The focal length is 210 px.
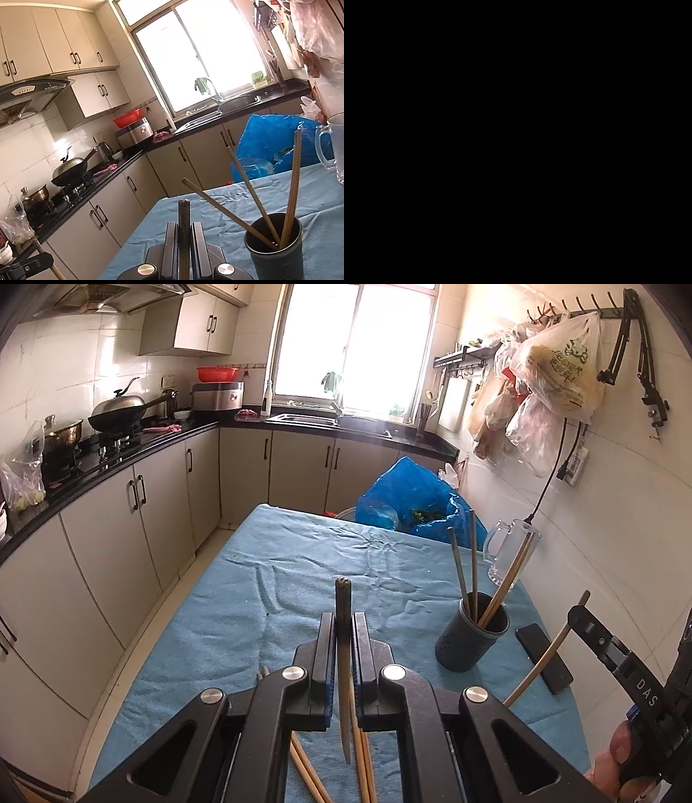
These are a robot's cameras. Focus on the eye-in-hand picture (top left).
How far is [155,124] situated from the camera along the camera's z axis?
2332 mm

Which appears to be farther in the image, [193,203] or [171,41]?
[171,41]

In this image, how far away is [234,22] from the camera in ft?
5.824

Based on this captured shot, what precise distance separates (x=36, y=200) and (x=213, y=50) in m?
1.981

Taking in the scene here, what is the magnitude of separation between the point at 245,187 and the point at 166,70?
1923mm

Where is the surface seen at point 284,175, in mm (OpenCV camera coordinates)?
(316, 90, 520)

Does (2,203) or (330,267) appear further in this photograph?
(2,203)

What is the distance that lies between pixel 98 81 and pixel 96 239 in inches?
59.88

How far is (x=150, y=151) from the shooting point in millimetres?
1817

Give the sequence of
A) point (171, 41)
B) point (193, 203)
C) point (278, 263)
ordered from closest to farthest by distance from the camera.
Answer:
point (278, 263) → point (193, 203) → point (171, 41)

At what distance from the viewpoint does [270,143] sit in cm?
78.4

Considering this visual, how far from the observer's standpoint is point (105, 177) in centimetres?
140.2

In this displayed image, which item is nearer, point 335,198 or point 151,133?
point 335,198

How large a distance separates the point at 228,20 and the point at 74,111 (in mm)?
1698

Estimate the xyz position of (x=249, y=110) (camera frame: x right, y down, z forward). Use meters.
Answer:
(0.541, -0.223, 1.404)

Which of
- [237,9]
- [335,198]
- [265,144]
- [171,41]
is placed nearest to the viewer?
[335,198]

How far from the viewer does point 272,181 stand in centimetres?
52.1

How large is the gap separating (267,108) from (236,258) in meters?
1.243

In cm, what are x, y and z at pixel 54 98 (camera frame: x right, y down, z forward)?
(-102.8, -40.2, 162.8)

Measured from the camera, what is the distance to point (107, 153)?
1980 millimetres

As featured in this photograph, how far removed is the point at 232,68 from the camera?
1.952 metres

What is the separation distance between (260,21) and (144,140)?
4.650 ft

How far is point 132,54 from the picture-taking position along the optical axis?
7.162 ft
